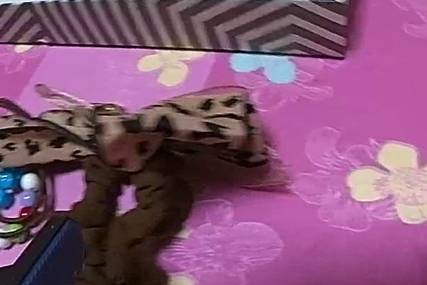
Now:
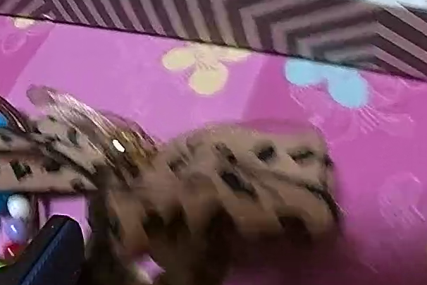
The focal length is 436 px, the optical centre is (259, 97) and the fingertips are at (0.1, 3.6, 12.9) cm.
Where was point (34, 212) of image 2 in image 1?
[42, 184]
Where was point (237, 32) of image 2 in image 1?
[192, 36]
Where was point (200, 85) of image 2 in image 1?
[167, 79]
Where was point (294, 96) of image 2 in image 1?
[238, 80]
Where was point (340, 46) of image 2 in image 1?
[269, 38]
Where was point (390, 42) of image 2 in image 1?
[305, 30]
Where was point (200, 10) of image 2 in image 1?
[162, 22]
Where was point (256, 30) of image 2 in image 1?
[206, 34]
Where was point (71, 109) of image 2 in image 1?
[69, 100]
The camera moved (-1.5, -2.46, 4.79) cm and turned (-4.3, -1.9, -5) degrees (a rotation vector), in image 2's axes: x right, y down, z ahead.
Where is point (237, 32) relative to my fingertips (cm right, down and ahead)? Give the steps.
Match in image 1: (192, 36)
Lens distortion: small
Without the rotation = (192, 36) rotated by (4.3, 1.9, 5) degrees = (213, -2)
Shift in y = -2 - 32 = -34 px
Pixels from centre = -2 - 97 = -99 px
Depth = (focal length × move down - pixels from centre × move ahead) / shift = (436 × (-2.46) - (-99) × 4.79) / (-34) = (-1072.56 - (-474.21)) / (-34) = -598.35 / (-34) = 17.6 cm
Right of the camera = (x - centre x) × depth / focal length = (237 - 259) × 17.6 / 436 = -0.9 cm
Down from the camera = (y - centre y) × depth / focal length = (32 - 97) × 17.6 / 436 = -2.6 cm
Offset = (right, down, depth) - fingertips = (-0.9, -2.6, 17.6) - (0.1, 3.6, 12.9) = (-1.0, -6.2, 4.7) cm
Would the fingertips close on that exact spot? no
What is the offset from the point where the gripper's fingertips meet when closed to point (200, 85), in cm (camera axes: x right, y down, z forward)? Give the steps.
Match in image 1: (167, 79)
Lens distortion: small
Without the rotation = (167, 79) rotated by (4.3, 1.9, 5) degrees = (185, 39)
Shift in y = 39 - 85 = -46 px
Pixels from centre = 39 - 97 = -58 px
Depth = (focal length × move down - pixels from centre × move ahead) / shift = (436 × (-2.46) - (-58) × 4.79) / (-46) = (-1072.56 - (-277.82)) / (-46) = -794.74 / (-46) = 17.3 cm
Right of the camera = (x - centre x) × depth / focal length = (200 - 259) × 17.3 / 436 = -2.3 cm
Down from the camera = (y - centre y) × depth / focal length = (85 - 97) × 17.3 / 436 = -0.5 cm
Offset = (right, down, depth) - fingertips = (-2.3, -0.5, 17.3) - (0.1, 3.6, 12.9) = (-2.4, -4.1, 4.4) cm
Would the fingertips close on that exact spot? no
